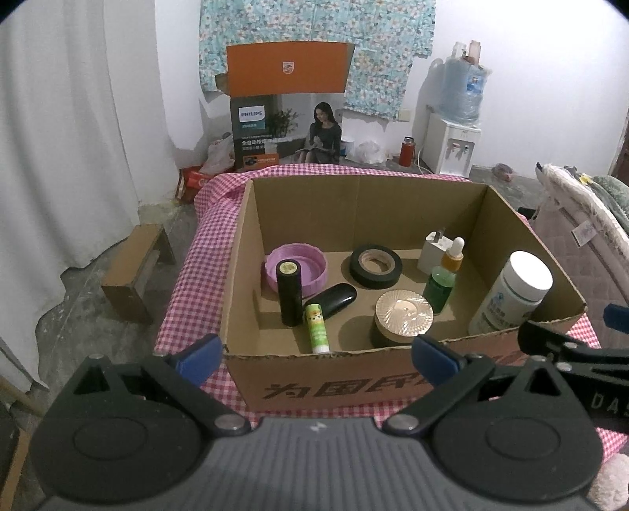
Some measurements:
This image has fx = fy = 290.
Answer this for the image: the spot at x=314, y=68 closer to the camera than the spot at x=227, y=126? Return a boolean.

True

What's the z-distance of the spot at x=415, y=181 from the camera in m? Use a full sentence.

The estimated depth of the spot at x=415, y=181 from the camera is 0.336 m.

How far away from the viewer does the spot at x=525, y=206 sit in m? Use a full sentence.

The spot at x=525, y=206 sits 1.507 m from the camera.

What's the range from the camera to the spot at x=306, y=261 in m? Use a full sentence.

As far as I can tell, the spot at x=306, y=261 is 0.368 m from the camera.

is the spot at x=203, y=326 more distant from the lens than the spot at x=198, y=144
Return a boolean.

False

